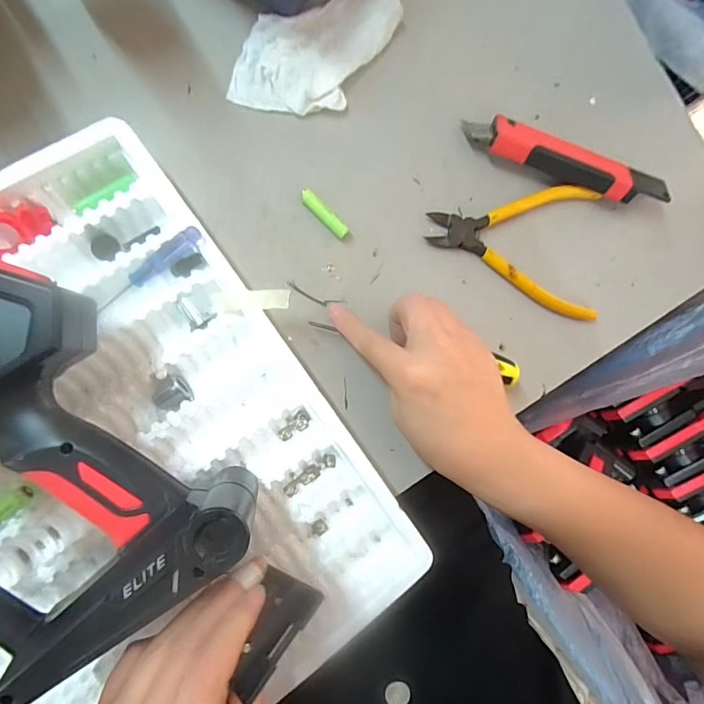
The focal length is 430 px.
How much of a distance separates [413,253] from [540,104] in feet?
0.569

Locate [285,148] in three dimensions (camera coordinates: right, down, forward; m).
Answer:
(-0.049, -0.151, 0.330)

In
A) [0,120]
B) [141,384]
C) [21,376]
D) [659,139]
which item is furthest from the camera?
[659,139]

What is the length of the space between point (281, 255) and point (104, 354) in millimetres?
136

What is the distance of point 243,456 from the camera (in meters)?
0.293

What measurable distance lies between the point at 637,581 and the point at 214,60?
1.478 feet

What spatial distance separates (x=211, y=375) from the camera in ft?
0.969

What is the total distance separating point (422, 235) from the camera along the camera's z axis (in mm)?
337

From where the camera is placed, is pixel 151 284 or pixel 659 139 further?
pixel 659 139

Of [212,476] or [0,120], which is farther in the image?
[0,120]

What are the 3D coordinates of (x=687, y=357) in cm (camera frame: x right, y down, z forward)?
(30.9, 0.5, 39.7)

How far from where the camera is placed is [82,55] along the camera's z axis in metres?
0.312

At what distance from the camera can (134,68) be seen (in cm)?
31.7

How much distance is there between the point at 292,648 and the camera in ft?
0.879

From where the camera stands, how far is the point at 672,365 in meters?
0.401

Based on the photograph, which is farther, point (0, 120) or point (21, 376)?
point (0, 120)

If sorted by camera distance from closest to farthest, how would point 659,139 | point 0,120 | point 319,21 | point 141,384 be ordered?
point 141,384 < point 0,120 < point 319,21 < point 659,139

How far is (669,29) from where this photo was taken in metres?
0.381

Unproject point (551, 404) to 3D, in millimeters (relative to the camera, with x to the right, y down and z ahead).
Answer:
(213, 57, 459)

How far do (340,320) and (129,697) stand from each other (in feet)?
0.751

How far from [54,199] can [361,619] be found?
0.327 meters

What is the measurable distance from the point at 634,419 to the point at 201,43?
0.716 meters

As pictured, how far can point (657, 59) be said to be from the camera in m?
0.390
